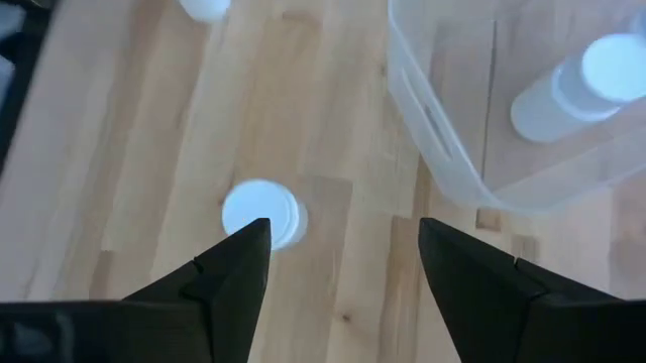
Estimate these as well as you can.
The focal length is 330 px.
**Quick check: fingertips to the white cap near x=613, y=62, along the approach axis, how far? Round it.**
8 cm

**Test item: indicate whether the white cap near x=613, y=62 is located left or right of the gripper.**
right

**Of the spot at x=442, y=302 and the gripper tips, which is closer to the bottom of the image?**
the spot at x=442, y=302

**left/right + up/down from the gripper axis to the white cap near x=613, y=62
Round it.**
right 14 cm, up 5 cm

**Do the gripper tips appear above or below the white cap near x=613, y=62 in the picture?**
below

